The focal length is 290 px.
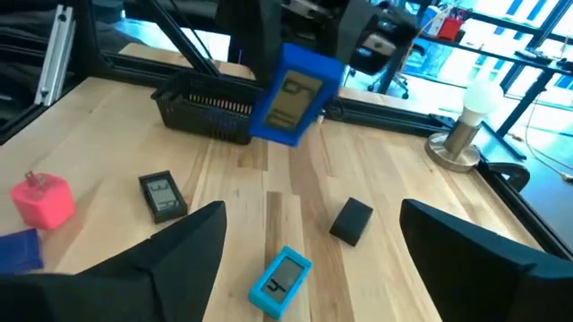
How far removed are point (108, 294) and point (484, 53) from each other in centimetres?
281.2

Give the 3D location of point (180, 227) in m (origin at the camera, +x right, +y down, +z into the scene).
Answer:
(-0.031, 0.019, 0.080)

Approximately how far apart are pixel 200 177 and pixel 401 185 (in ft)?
1.01

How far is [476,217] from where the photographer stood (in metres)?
0.44

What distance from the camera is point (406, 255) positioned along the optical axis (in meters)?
0.35

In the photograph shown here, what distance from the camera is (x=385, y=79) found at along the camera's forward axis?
2.66 meters

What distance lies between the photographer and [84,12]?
0.44 meters

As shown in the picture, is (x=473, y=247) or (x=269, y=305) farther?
(x=269, y=305)

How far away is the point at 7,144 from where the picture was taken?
342 millimetres

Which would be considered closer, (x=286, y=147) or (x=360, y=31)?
(x=360, y=31)

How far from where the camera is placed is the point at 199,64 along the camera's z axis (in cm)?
50.4

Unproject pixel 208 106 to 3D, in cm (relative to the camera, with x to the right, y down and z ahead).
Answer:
(-14.8, -9.4, 50.8)

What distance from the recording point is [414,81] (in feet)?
11.69

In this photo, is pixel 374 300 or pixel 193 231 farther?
pixel 374 300

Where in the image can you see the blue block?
(294,92)

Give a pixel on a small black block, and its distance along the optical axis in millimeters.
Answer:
[352,220], 355 millimeters

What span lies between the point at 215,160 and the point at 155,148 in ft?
0.27

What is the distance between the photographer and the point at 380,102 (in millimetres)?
697

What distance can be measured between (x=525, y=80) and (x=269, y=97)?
430.5 cm

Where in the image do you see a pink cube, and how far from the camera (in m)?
(42, 200), 0.254 m
